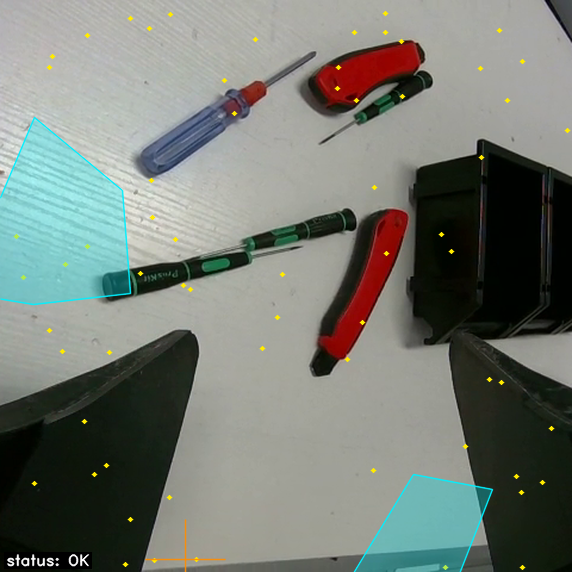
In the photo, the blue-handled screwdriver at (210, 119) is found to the left of the gripper.
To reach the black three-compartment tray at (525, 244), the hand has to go right.
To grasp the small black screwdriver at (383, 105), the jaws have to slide right.
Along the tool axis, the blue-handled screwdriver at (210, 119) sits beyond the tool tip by 7.7 inches.
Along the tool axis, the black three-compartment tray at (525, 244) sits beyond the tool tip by 10.2 inches.
